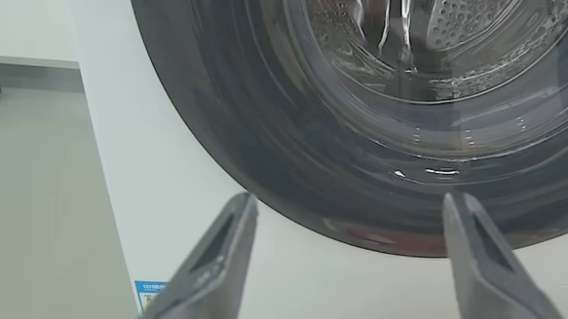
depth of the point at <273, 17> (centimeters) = 36.3
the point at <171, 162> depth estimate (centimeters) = 43.6
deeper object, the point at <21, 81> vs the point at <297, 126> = point at <21, 81>
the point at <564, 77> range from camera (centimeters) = 40.1
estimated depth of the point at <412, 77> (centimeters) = 42.0
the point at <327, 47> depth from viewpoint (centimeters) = 39.9
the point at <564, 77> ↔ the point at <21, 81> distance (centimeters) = 125.4
